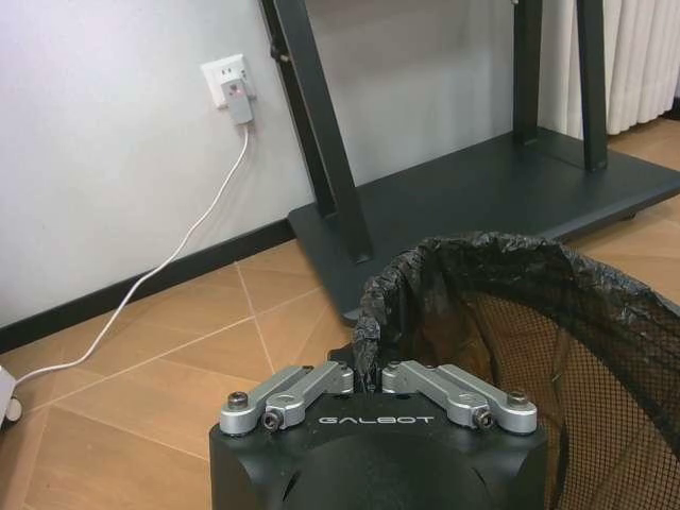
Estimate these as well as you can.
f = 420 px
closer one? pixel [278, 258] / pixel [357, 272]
Pretty sure it's pixel [357, 272].

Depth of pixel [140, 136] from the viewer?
Approximately 32.7 inches.

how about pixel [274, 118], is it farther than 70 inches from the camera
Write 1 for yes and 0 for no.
0

